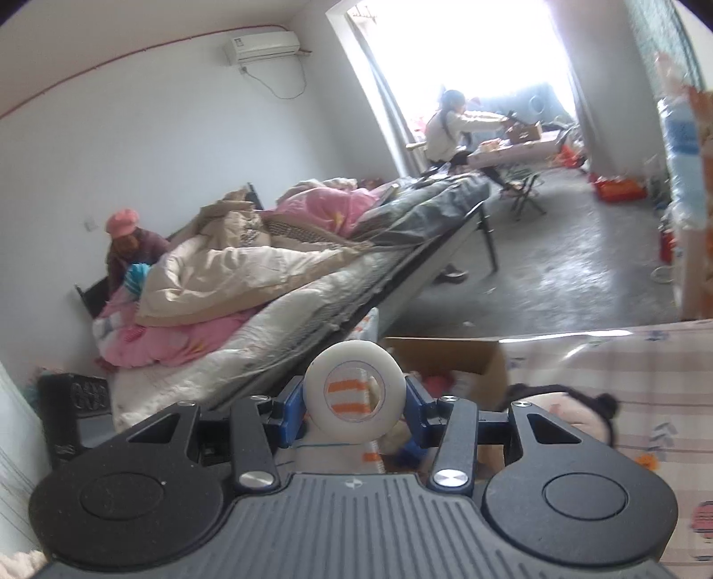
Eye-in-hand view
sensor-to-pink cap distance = 1.36 meters
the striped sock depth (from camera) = no striped sock visible
